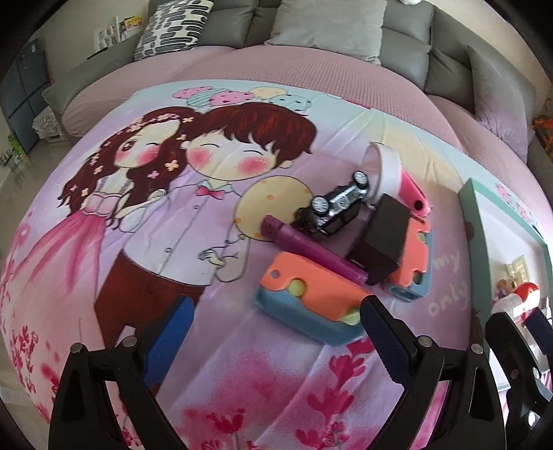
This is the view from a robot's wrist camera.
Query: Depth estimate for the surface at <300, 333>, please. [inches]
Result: 5
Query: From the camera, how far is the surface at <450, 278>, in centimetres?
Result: 14
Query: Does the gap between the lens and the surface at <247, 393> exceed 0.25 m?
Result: No.
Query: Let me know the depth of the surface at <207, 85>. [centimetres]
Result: 29
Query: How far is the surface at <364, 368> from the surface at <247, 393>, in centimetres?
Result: 7
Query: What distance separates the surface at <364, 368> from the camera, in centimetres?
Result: 11
